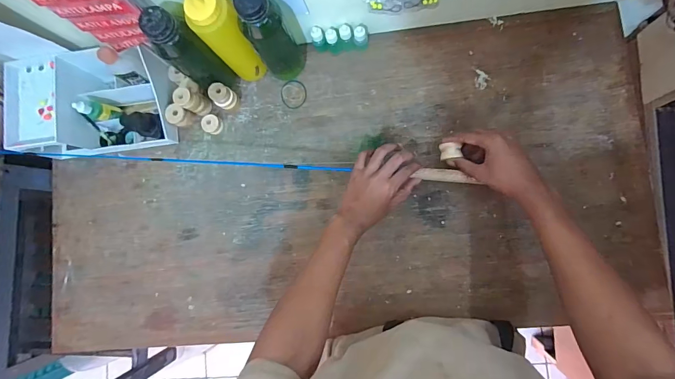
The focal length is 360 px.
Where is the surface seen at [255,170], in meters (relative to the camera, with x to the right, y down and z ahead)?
(-0.138, -0.032, 0.619)

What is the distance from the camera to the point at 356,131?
61.0 centimetres

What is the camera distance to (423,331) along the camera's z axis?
0.409 m

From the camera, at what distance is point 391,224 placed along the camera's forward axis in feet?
1.931

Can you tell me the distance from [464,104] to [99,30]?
0.554 m

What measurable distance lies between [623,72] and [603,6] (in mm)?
113

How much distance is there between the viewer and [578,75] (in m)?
0.566

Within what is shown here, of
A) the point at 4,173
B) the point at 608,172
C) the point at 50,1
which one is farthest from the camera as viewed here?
the point at 4,173

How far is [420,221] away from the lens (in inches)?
22.85

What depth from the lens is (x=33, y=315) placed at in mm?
1070

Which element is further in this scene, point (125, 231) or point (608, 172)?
point (125, 231)

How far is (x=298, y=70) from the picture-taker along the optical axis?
61.6 cm

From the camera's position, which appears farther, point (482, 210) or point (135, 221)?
point (135, 221)

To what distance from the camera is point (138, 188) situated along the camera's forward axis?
2.098ft

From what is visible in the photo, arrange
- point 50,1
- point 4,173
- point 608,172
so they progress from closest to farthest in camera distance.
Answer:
point 50,1 < point 608,172 < point 4,173

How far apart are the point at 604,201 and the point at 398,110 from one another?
0.345 m

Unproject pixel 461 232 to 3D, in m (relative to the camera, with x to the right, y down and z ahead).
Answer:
(0.196, 0.068, 0.574)

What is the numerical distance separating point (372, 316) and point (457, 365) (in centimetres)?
23.5

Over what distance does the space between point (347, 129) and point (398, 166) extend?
141 mm

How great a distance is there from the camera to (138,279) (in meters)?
0.636

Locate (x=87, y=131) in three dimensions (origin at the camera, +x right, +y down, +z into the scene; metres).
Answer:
(-0.423, -0.099, 0.624)

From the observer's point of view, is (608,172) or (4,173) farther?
(4,173)

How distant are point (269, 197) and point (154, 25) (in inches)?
11.59
